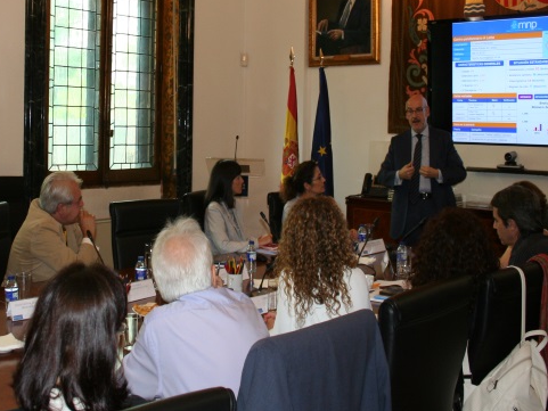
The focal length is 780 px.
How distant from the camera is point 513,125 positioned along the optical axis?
5926 millimetres

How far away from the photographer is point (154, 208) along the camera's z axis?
14.2ft

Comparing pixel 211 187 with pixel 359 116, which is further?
pixel 359 116

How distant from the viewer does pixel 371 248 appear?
429 cm

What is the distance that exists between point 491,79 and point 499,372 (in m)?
3.69

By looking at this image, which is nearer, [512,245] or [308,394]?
[308,394]

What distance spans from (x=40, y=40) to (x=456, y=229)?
4.04 meters

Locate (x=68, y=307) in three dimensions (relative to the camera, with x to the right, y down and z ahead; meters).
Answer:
(-0.41, 0.21, 1.57)

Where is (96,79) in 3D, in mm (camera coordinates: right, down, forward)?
(-1507, -1071, 6527)

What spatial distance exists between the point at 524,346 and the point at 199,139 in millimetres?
4854

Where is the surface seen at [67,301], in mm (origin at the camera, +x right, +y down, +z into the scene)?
(-416, 193, 1575)

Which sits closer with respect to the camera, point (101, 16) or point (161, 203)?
point (161, 203)

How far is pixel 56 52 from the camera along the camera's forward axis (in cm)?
618

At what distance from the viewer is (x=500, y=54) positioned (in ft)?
19.3

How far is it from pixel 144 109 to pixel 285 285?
4686 mm

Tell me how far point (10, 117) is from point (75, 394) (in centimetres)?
456

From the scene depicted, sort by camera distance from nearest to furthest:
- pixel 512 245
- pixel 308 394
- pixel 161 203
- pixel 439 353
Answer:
1. pixel 308 394
2. pixel 439 353
3. pixel 512 245
4. pixel 161 203

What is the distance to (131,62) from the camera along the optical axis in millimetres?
6837

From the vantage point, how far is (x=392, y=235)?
5.37 metres

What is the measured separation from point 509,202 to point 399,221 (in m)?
1.97

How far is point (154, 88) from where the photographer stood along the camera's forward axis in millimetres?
7043

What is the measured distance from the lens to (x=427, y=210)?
524cm

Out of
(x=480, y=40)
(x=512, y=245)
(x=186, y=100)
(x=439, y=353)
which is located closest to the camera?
(x=439, y=353)
